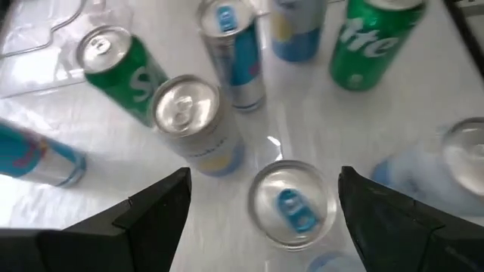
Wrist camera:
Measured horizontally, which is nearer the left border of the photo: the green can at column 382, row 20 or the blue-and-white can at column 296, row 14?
the blue-and-white can

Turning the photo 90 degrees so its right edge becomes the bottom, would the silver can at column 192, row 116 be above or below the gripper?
above

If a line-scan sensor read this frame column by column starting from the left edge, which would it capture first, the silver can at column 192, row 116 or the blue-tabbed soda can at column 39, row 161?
the blue-tabbed soda can

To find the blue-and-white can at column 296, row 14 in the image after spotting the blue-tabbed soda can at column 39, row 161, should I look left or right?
right

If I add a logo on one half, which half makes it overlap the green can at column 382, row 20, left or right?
right

